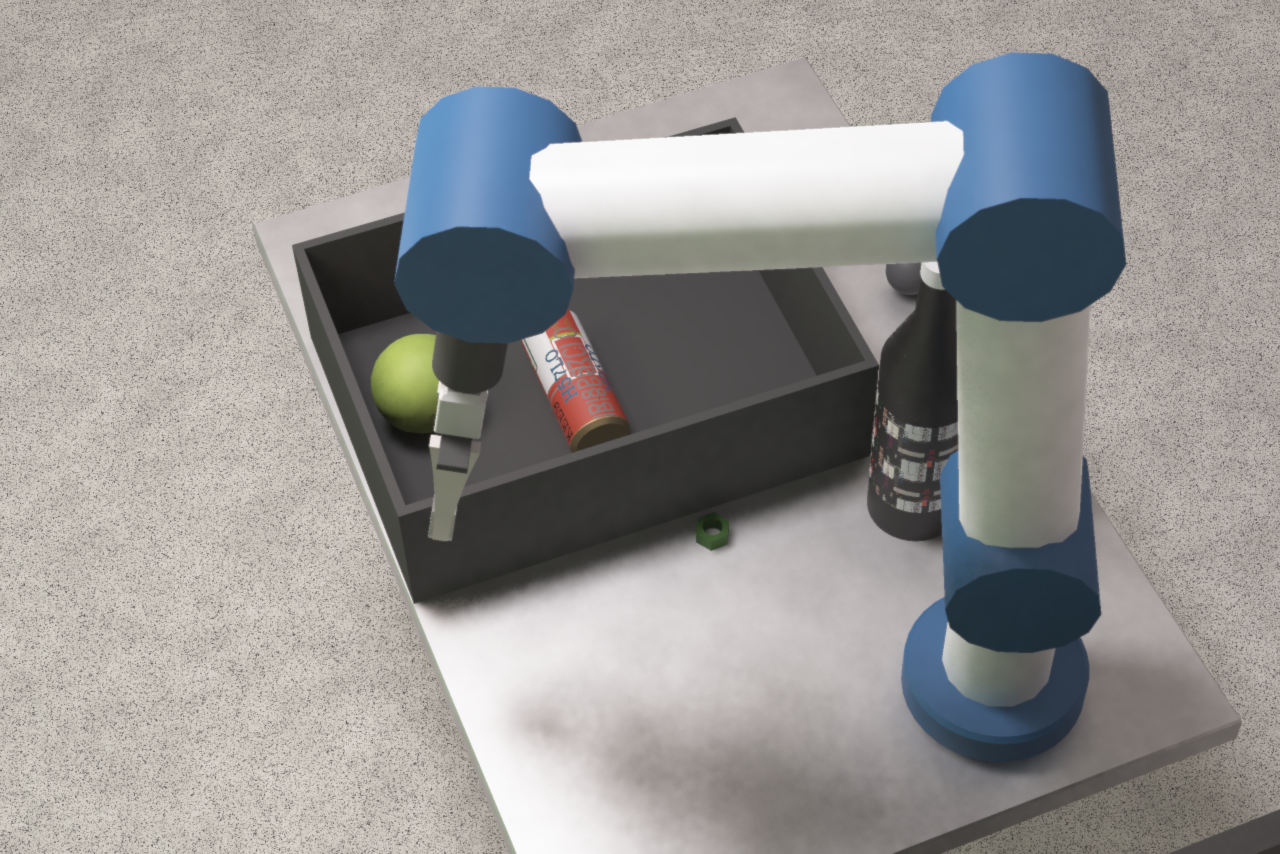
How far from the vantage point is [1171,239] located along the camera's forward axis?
9.765ft

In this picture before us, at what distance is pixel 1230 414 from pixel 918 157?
5.120ft

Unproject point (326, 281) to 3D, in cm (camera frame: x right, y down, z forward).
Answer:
(-26.6, -12.4, 198.1)

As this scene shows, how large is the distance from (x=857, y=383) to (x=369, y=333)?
0.45 m

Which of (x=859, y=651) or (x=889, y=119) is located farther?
(x=889, y=119)

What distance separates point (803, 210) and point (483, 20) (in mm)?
1970

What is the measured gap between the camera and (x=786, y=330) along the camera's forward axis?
202.9 centimetres

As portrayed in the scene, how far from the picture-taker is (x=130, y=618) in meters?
2.65

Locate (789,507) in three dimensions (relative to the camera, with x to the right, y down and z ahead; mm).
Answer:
(123, 66, 1916)

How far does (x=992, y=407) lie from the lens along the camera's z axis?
4.858ft

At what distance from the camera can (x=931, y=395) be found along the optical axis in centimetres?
174.5

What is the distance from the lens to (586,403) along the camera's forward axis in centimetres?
191.7

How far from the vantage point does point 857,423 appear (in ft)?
6.25

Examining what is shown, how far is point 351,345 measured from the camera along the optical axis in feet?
6.66

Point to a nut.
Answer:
(712, 523)

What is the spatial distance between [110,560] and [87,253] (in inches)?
19.28

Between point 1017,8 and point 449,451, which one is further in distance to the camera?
point 1017,8

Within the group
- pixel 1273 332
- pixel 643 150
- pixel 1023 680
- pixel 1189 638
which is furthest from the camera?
pixel 1273 332
